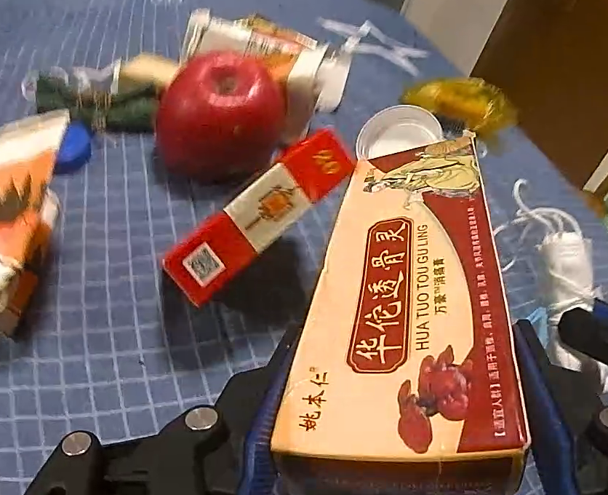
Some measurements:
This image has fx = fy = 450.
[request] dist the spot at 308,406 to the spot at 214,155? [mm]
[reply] 209 millimeters
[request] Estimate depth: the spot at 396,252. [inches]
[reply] 5.1 inches
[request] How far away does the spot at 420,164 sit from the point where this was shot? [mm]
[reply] 173 millimeters
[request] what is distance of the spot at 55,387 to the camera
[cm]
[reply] 18.9 centimeters
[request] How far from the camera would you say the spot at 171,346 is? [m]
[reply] 0.223 meters
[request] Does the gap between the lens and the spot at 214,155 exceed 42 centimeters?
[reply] no
